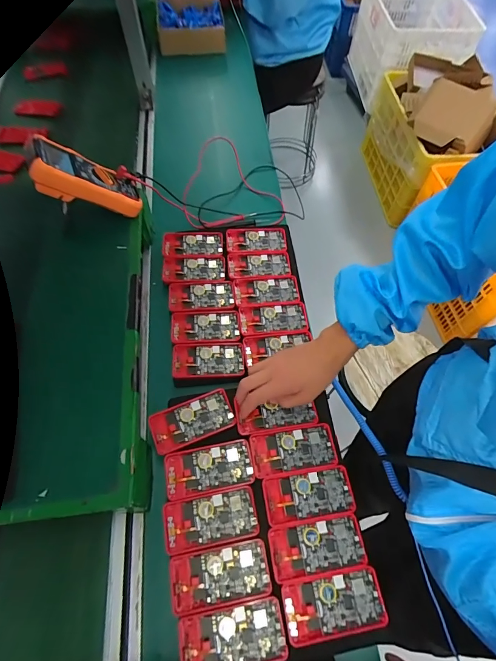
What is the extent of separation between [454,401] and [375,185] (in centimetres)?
176.6

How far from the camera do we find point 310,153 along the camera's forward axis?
5.727 ft

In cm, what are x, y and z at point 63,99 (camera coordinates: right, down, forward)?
(-40.4, -50.7, 78.5)

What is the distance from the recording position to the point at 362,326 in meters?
0.456

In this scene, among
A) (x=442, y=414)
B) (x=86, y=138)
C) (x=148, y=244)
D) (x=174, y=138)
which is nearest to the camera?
(x=442, y=414)

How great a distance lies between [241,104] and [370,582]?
1.192m

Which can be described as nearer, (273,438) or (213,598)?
(213,598)

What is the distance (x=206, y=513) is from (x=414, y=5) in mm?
2422

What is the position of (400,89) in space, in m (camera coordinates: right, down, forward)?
(0.686, -1.085, 1.608)

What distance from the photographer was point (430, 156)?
1.409 m

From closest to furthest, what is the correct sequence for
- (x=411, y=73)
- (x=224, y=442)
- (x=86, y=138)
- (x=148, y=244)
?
(x=224, y=442) < (x=148, y=244) < (x=86, y=138) < (x=411, y=73)

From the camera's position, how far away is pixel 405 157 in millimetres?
1476

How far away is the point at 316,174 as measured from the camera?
1.796 m

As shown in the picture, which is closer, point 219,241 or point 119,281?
point 119,281

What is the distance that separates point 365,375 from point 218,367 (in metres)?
0.493

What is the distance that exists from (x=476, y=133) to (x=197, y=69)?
44.92 inches

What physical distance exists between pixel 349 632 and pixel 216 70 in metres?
1.190

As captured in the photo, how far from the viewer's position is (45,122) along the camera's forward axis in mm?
814

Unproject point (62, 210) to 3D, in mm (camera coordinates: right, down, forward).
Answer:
(-296, -192, 572)

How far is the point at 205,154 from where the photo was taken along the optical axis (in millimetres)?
738

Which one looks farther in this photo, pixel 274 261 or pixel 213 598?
pixel 274 261

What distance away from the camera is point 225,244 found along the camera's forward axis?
0.722 meters

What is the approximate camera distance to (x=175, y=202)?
2.386 feet
